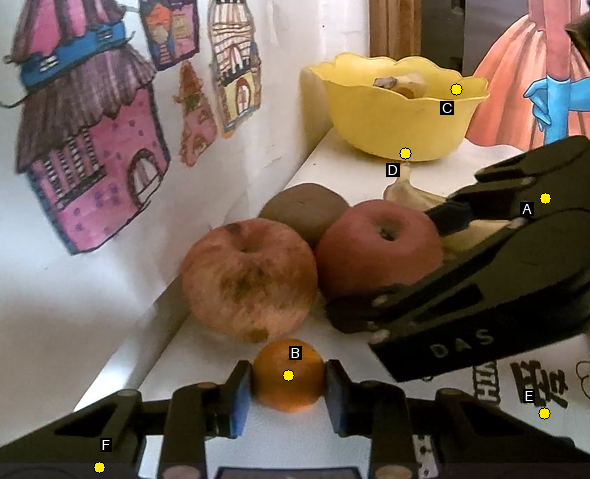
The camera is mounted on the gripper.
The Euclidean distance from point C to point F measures 514 millimeters.
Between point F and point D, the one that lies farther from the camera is point D.
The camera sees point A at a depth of 113 millimeters.
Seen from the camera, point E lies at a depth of 136 millimeters.
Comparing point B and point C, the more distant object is point C.
